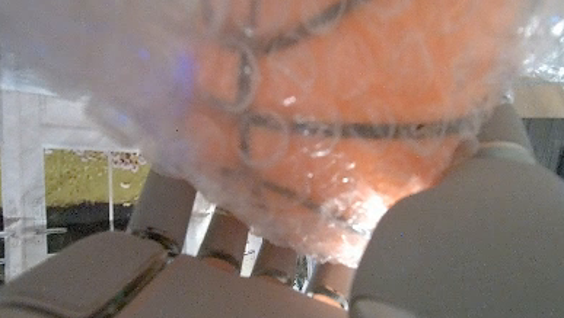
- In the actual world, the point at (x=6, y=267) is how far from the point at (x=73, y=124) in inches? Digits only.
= 7
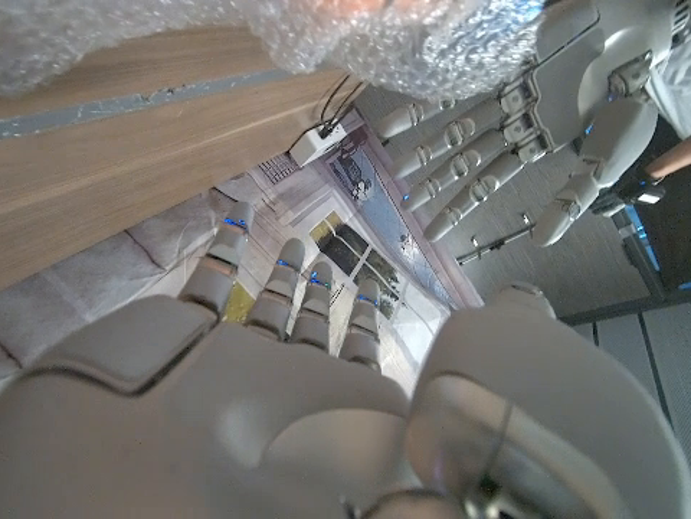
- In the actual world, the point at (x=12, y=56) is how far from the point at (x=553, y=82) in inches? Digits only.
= 13
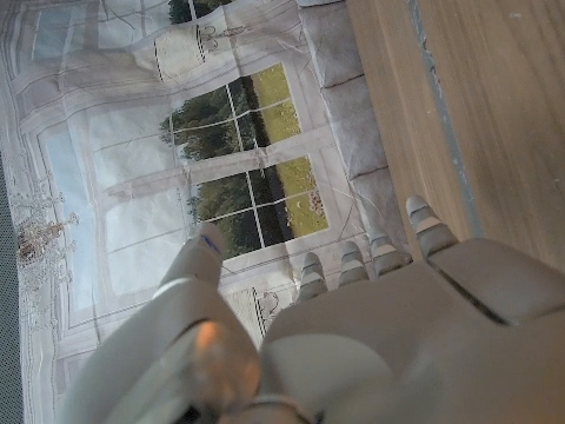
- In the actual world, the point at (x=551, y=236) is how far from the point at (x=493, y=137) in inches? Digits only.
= 3
